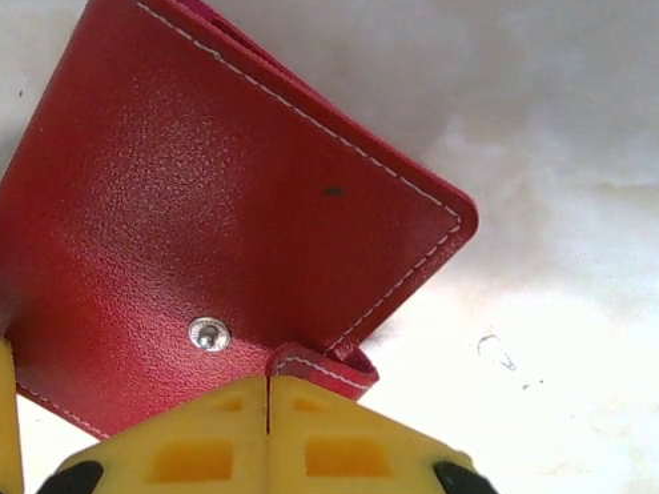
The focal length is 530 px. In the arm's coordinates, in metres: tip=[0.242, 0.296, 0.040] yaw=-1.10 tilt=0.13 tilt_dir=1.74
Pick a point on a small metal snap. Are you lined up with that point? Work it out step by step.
Small metal snap: pixel (208, 333)
Spot straight below the gripper: (276, 363)
Offset right in the picture ≈ -0.014 m
Offset up in the picture ≈ 0.004 m
Picture right, in the arm's axes = (cos(yaw), sin(yaw)) = (cos(-1.10), sin(-1.10)) = (0.454, -0.891)
Picture up, in the arm's axes = (-sin(yaw), cos(yaw)) = (0.891, 0.454)
Move = offset right × picture right + offset up × picture up = -0.014 × (0.454, -0.891) + 0.004 × (0.891, 0.454) = (-0.003, 0.014) m
New position = tip + move = (0.242, 0.296) + (-0.003, 0.014) = (0.239, 0.310) m
Length of the move = √((-0.003)² + 0.014²) = 0.014 m
Lined up (within 0.02 m)? 0.014 < 0.02, so yes
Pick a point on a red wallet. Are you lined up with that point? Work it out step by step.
Red wallet: pixel (181, 187)
Spot straight below the gripper: (276, 363)
Offset right in the picture ≈ -0.018 m
Offset up in the picture ≈ 0.036 m
Picture right, in the arm's axes = (cos(yaw), sin(yaw)) = (cos(-1.10), sin(-1.10)) = (0.454, -0.891)
Picture up, in the arm's axes = (-sin(yaw), cos(yaw)) = (0.891, 0.454)
Move = offset right × picture right + offset up × picture up = -0.018 × (0.454, -0.891) + 0.036 × (0.891, 0.454) = (0.024, 0.032) m
New position = tip + move = (0.242, 0.296) + (0.024, 0.032) = (0.266, 0.328) m
Length of the move = √(0.024² + 0.032²) = 0.040 m
Lined up (within 0.02 m)? 0.040 ≥ 0.02, so no
